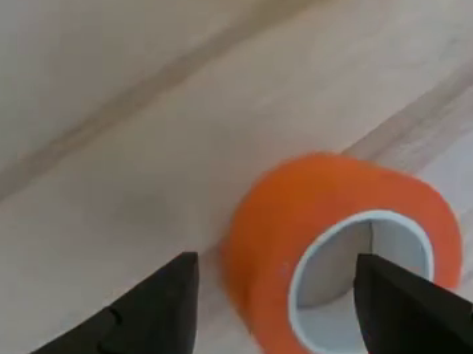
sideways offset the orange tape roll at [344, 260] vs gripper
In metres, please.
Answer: right 0.024
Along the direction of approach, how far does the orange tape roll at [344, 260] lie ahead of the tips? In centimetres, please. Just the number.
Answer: 1.9
